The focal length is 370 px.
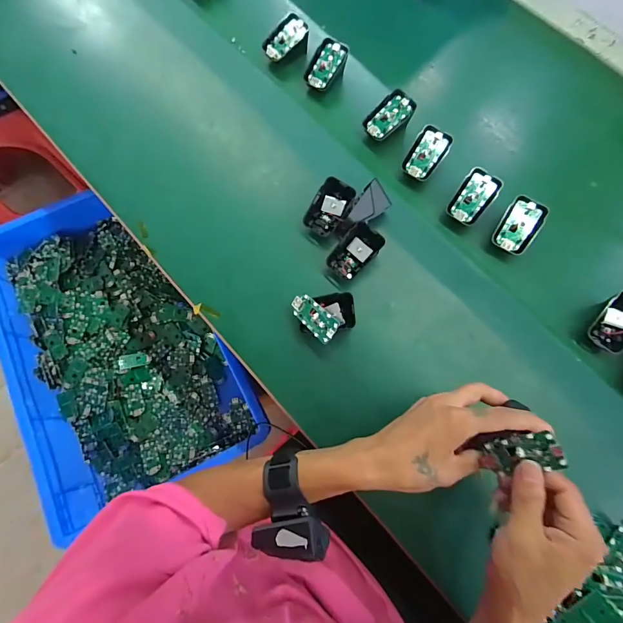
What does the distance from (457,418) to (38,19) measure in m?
0.860

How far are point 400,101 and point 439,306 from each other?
287mm

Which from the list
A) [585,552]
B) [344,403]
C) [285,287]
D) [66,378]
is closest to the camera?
[585,552]

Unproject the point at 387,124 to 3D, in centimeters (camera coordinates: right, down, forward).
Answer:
(10.5, -25.8, 50.9)

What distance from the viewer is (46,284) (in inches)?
31.89

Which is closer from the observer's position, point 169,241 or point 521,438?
point 521,438

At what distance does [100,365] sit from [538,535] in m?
0.791

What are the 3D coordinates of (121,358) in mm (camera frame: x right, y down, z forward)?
(-410, 101, 799)

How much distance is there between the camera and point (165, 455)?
2.465ft

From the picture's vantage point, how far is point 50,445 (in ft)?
2.233

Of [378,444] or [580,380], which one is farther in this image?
[580,380]

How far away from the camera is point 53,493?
0.641m

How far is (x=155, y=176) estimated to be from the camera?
20.74 inches

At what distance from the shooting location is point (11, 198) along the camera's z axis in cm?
137.2

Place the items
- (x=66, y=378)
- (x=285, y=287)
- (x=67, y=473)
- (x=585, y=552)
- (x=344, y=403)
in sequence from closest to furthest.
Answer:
(x=585, y=552) < (x=344, y=403) < (x=285, y=287) < (x=67, y=473) < (x=66, y=378)

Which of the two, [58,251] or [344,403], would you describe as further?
[58,251]

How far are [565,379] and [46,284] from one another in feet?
3.196

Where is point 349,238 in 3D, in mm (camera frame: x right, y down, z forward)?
(47, -90, 460)

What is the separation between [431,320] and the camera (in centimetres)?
45.0

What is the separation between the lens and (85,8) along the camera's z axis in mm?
604

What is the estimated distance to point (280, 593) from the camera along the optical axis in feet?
1.329

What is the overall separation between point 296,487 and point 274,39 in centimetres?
60.3

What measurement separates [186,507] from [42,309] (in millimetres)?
669
